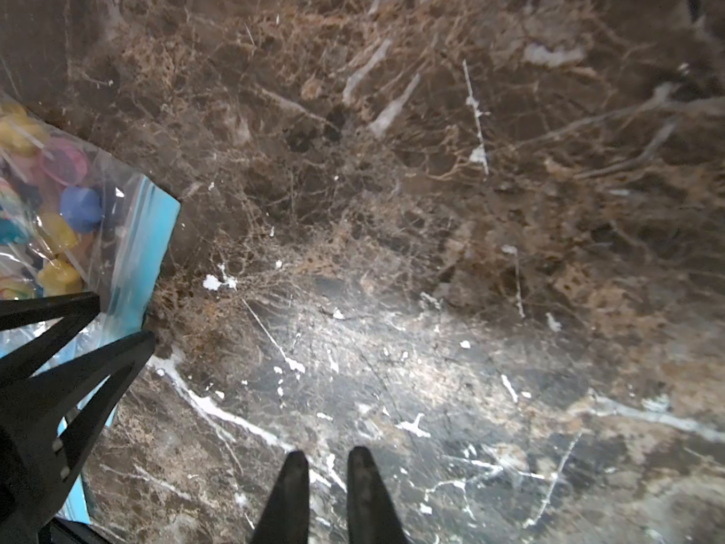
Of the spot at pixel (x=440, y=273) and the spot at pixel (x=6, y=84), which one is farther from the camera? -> spot at pixel (x=6, y=84)
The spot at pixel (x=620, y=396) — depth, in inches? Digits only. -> 5
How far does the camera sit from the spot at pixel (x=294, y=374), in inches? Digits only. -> 7
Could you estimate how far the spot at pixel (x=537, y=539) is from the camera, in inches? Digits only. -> 6
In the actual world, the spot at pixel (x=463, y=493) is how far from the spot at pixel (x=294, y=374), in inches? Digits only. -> 3
